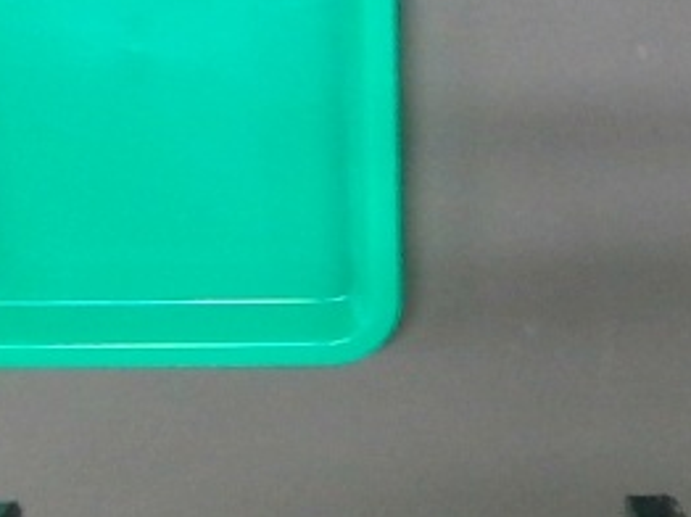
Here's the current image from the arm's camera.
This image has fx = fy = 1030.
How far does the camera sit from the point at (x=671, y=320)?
Approx. 55.2 centimetres

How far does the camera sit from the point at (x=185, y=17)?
Approx. 50.7 centimetres

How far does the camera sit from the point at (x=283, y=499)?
Approx. 60.7 centimetres

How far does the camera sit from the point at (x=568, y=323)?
Approx. 55.6 centimetres

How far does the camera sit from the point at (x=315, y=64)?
Approx. 51.1 centimetres

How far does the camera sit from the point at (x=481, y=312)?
Approx. 55.7 centimetres

